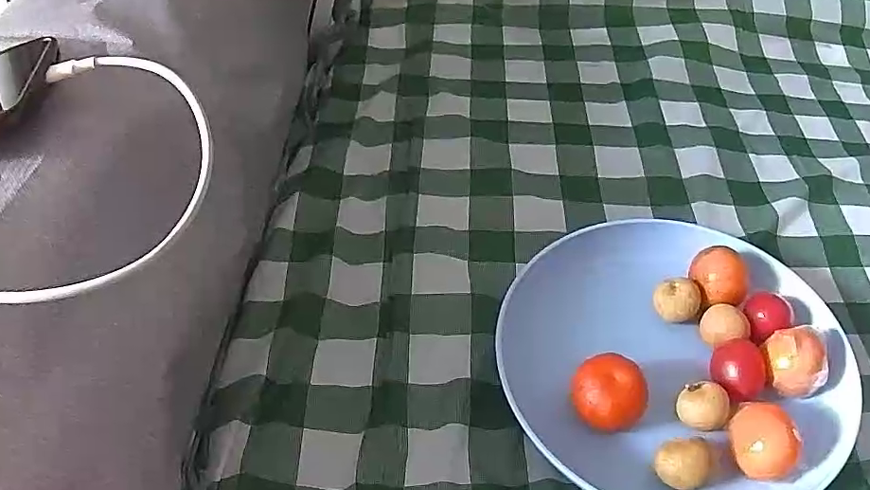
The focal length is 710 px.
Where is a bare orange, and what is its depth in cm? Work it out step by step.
Location: (609, 390)
Edges: (569, 392), (648, 392)
Size in the image = 648 - 569 = 79 px
True size ≈ 3.7 cm
Depth = focal length × true size / size in the image = 710 × 3.7 / 79 = 33.3 cm
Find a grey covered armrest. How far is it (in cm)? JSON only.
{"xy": [72, 239], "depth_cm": 22.1}
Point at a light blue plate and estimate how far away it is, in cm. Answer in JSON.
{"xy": [576, 296], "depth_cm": 37.7}
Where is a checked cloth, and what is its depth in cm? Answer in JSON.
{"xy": [831, 40], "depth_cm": 59.2}
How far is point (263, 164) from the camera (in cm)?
37.9
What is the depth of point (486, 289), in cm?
38.9
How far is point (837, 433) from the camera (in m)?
0.327
